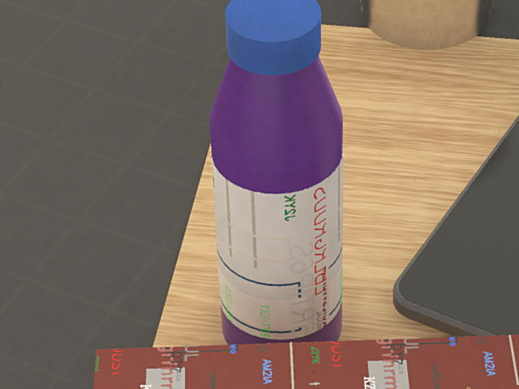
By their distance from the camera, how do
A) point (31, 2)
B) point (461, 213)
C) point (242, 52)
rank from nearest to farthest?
point (242, 52), point (461, 213), point (31, 2)

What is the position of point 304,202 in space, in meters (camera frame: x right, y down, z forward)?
(0.015, 0.003, 0.603)

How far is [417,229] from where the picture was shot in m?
0.705

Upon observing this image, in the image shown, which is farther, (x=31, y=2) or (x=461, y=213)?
(x=31, y=2)

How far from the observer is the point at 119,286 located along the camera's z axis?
68.9cm

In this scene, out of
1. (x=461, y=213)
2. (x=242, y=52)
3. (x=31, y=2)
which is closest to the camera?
(x=242, y=52)

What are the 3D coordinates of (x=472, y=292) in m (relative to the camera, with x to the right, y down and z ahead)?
(0.077, 0.035, 0.668)

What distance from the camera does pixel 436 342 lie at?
1.969ft

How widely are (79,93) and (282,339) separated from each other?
0.595 feet

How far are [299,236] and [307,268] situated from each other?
16 millimetres

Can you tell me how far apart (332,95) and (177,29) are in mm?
222

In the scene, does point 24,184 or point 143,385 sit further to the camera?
point 24,184

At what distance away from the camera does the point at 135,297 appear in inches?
26.95

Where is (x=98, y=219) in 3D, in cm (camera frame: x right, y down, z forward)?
(-6.3, 1.0, 71.7)

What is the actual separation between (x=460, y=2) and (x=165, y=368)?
250 mm

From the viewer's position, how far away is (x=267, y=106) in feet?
1.908

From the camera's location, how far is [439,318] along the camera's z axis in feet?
2.167

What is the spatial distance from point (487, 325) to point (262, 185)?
0.365ft

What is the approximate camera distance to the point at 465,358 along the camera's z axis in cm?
59.5

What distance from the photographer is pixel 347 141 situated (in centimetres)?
74.5

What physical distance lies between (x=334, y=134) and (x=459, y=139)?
0.158 m

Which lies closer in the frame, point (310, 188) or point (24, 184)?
point (310, 188)

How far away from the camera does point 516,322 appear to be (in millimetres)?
656
